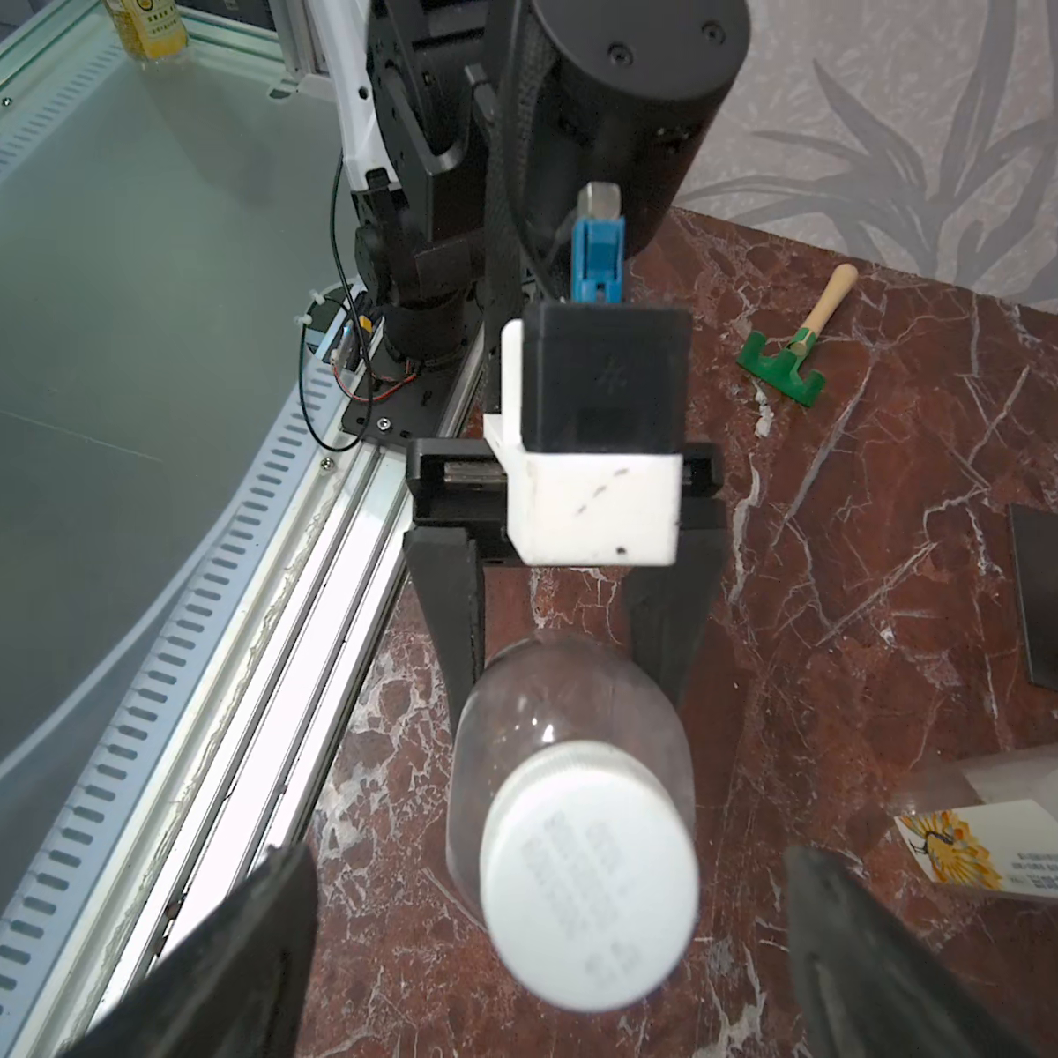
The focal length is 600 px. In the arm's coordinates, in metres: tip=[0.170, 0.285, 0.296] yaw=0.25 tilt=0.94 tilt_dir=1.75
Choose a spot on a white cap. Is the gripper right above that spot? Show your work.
White cap: at (591, 868)
Going straight down, the gripper lands at: (542, 872)
Gap right in the picture ≈ 0.009 m
Gap up in the picture ≈ 0.000 m
Picture right, in the arm's axes = (cos(yaw), sin(yaw)) = (cos(0.25), sin(0.25)) = (0.969, 0.247)
Picture up, in the arm's axes = (-sin(yaw), cos(yaw)) = (-0.247, 0.969)
Move = gap right × picture right + gap up × picture up = 0.009 × (0.969, 0.247) + 0.000 × (-0.247, 0.969) = (0.009, 0.002) m
New position = tip + move = (0.170, 0.285) + (0.009, 0.002) = (0.179, 0.287) m
Distance to move = √(0.009² + 0.002²) = 0.009 m
Lined up (within 0.02 m)? 0.009 < 0.02, so yes
